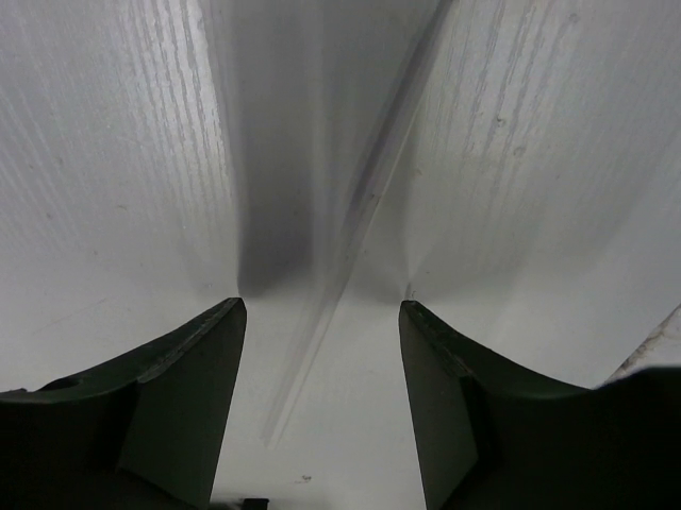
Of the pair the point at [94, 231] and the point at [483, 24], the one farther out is the point at [94, 231].
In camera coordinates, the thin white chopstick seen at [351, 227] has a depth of 12.9 cm.
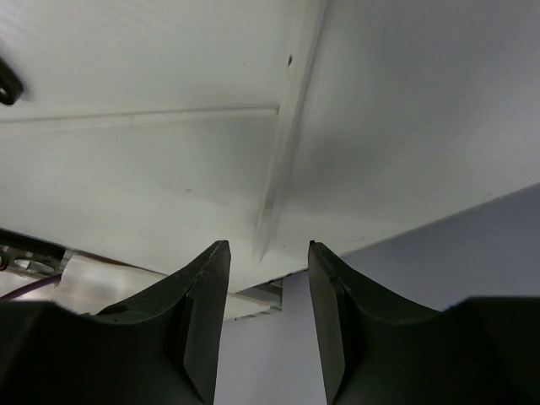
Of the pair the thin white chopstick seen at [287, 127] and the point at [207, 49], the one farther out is the thin white chopstick seen at [287, 127].
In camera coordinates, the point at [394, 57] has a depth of 8.7 cm.
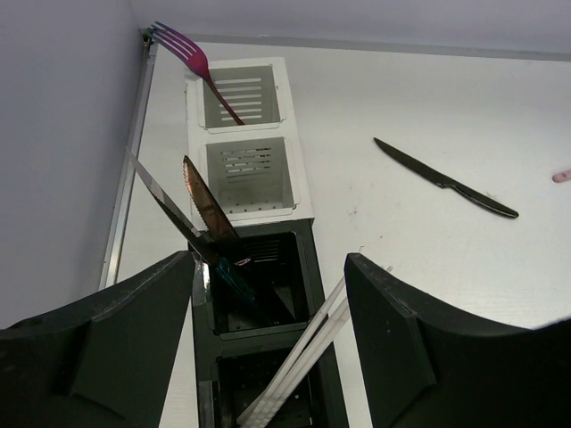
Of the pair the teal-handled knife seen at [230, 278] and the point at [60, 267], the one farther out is the point at [60, 267].
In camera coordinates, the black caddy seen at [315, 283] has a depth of 28.4 cm.
